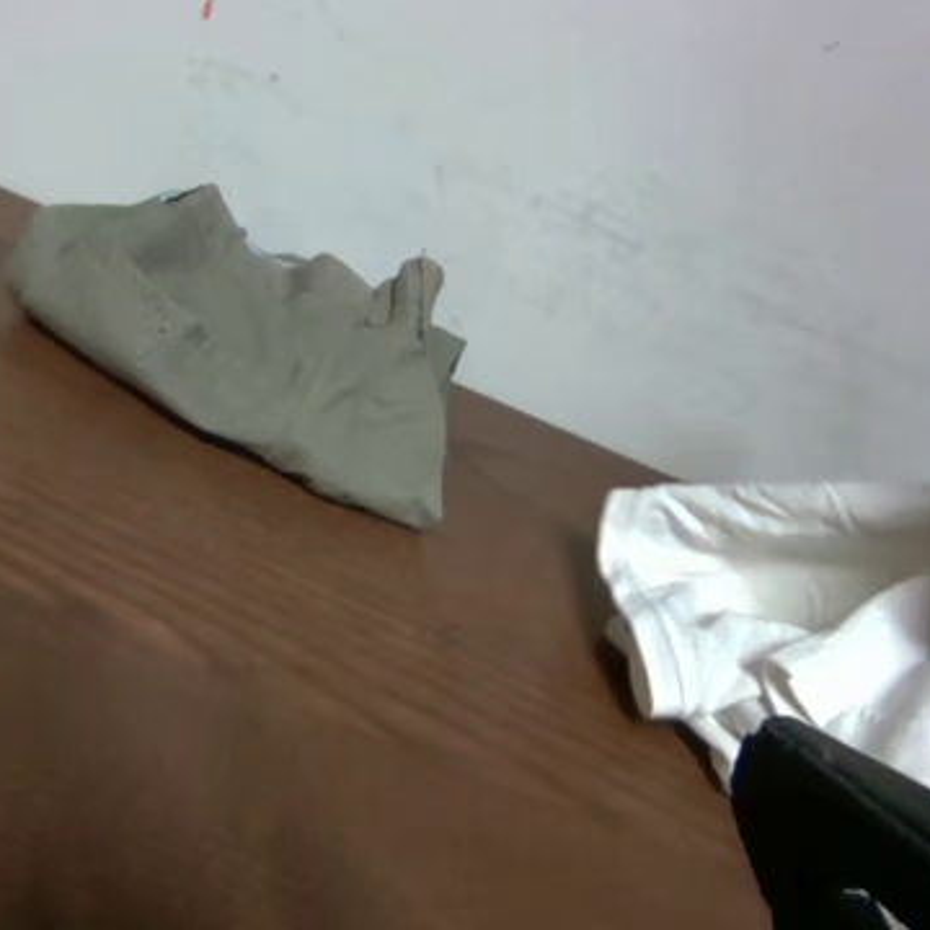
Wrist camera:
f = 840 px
### Is the white cloth at [869, 608] inside 80 cm of the manipulator's finger tips? Answer yes or no.
yes

